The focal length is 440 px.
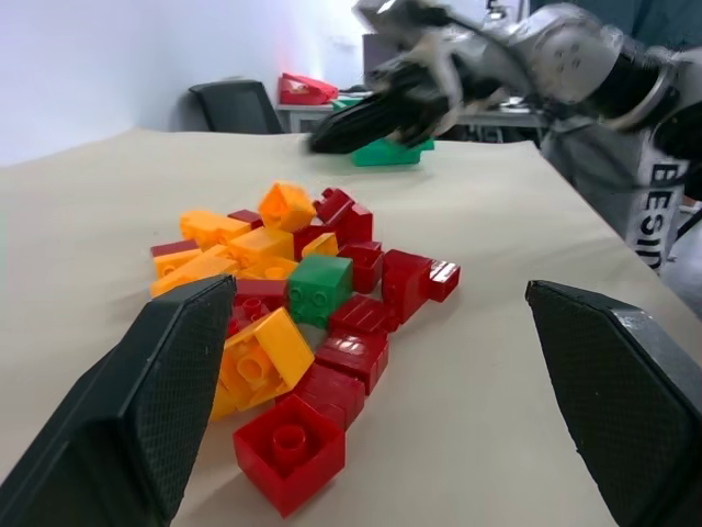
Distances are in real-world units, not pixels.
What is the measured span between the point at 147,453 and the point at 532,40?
35.2cm

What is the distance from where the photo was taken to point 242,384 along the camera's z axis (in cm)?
18.9

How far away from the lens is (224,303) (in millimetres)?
96

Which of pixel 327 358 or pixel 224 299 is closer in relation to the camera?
pixel 224 299

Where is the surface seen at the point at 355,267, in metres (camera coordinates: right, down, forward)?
(0.005, 0.001, 0.293)

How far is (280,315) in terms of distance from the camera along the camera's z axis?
0.619 feet

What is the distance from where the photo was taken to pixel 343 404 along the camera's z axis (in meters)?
0.187

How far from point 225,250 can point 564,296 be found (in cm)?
23.1

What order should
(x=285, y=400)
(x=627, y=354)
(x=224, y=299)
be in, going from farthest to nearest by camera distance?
(x=285, y=400)
(x=224, y=299)
(x=627, y=354)

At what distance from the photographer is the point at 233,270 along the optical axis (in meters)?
0.269

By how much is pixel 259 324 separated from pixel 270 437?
0.045m

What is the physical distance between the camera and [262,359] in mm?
182

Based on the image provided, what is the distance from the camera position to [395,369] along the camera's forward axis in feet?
0.782

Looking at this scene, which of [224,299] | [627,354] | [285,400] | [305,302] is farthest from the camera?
[305,302]

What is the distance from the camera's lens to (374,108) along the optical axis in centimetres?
31.0

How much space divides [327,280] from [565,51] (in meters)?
0.239

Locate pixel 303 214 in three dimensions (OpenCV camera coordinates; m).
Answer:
(-0.031, -0.035, 0.296)

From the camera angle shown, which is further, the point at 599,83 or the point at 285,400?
the point at 599,83

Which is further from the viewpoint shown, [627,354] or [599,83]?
[599,83]

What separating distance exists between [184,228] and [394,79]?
0.635 feet

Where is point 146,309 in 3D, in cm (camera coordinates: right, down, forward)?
(-3.5, 0.8, 7.6)

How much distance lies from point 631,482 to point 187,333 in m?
0.075

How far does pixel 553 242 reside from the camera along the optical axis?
15.20 inches
